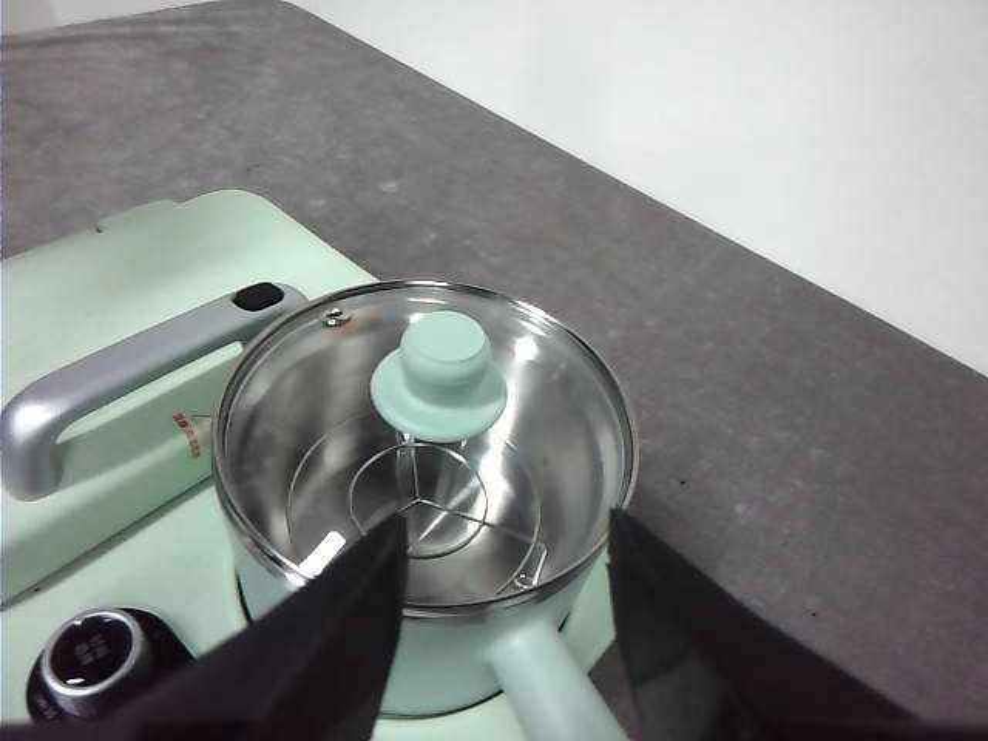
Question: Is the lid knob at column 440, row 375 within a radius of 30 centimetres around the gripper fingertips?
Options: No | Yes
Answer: Yes

